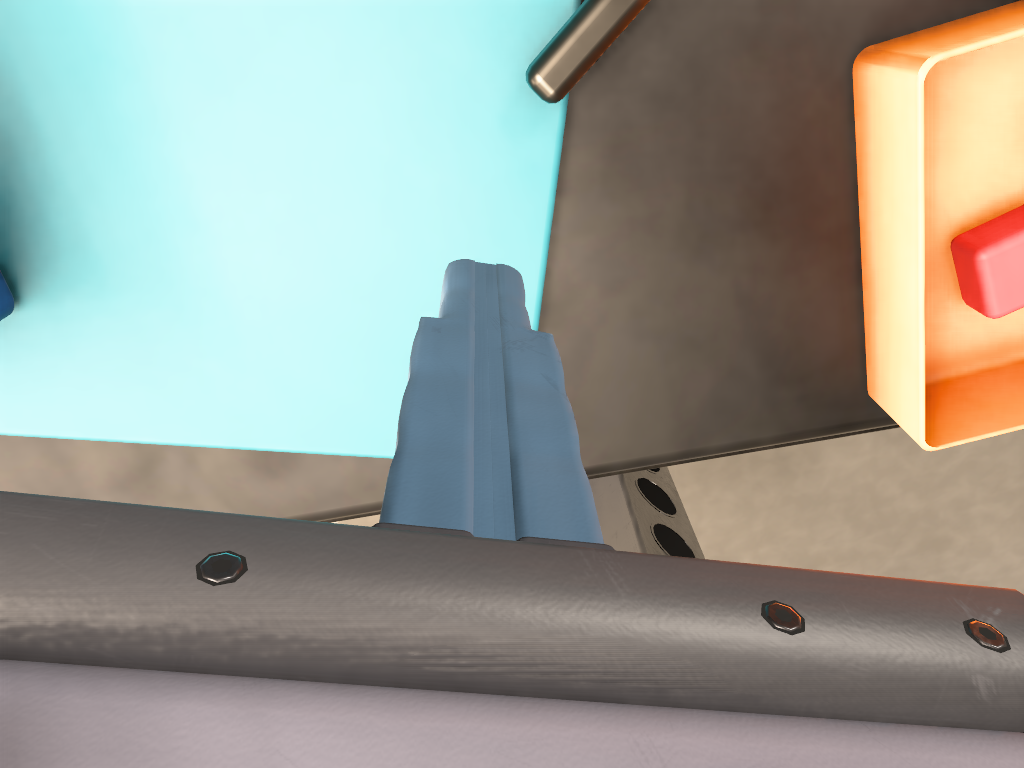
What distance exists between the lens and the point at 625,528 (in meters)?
0.754

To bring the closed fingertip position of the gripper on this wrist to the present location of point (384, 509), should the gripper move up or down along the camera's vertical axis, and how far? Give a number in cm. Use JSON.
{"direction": "down", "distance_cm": 4.1}

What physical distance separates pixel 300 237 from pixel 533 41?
5.23 inches

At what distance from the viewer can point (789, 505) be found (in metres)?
1.418

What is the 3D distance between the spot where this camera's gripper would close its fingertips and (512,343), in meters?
0.057

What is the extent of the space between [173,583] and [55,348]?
13.33 inches

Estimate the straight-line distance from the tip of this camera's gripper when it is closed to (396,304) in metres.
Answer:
0.144

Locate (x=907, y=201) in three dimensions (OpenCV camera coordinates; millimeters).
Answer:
(161, -74, 290)

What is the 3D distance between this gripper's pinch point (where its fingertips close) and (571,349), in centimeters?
16.5

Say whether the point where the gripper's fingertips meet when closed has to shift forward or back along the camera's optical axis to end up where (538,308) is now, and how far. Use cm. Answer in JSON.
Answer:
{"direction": "forward", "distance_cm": 14.1}

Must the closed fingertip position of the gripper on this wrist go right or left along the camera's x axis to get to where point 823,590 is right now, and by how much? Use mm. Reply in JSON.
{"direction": "right", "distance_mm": 45}

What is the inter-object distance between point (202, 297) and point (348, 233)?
78 millimetres

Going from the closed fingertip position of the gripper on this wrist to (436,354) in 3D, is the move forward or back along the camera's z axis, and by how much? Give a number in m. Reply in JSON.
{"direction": "back", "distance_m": 0.064}

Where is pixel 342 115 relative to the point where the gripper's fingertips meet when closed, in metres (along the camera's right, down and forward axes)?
(-0.062, -0.090, 0.094)

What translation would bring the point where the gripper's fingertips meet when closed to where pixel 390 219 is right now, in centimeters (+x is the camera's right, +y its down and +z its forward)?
(-4.6, -5.1, 11.6)

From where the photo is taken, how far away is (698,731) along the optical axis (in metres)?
0.061

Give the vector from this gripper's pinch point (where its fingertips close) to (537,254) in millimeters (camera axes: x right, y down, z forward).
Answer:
(21, -37, 127)

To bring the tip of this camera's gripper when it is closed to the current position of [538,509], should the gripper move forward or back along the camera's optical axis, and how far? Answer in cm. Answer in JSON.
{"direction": "back", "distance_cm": 10.4}

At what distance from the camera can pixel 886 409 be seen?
364 mm

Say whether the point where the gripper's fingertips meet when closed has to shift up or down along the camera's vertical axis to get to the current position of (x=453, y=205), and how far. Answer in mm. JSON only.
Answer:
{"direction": "up", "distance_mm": 57}
